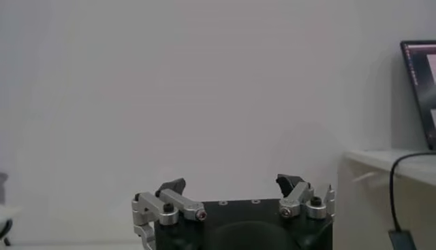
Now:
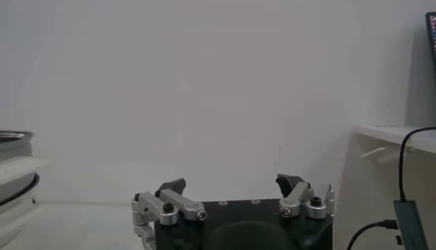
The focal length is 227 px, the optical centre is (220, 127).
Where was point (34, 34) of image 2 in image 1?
[16, 66]
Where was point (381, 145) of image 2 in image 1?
[371, 170]
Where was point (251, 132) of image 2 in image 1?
[240, 160]
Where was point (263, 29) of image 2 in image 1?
[248, 58]
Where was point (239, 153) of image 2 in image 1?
[229, 182]
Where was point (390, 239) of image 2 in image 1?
out of view
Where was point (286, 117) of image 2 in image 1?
[275, 144]
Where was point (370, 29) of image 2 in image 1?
[351, 57]
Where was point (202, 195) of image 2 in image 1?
hidden
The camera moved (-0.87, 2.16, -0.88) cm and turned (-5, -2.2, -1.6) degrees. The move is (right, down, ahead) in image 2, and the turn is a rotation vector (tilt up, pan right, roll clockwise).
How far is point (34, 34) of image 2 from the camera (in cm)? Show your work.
Same point in image 1: (16, 66)
Lens distortion: small
Without the rotation = (16, 66) rotated by (5, 2.2, 1.6) degrees = (28, 41)
Shift in y = 41 − 34 = 7 px, too small to triangulate
Estimated depth ≈ 54.9 cm
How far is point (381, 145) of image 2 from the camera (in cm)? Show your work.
Same point in image 1: (371, 170)
Lens distortion: small
Without the rotation = (371, 170) rotated by (5, 2.2, 1.6) degrees = (381, 155)
Shift in y = 155 − 145 = 10 px
Pixels from centre = 155 − 127 = 28 px
Depth = (focal length × move down − pixels from centre × move ahead) / shift = (227 × 2.16 − 28 × (-0.88)) / 10 = (490.32 − (-24.64)) / 10 = 514.96 / 10 = 51.5 cm
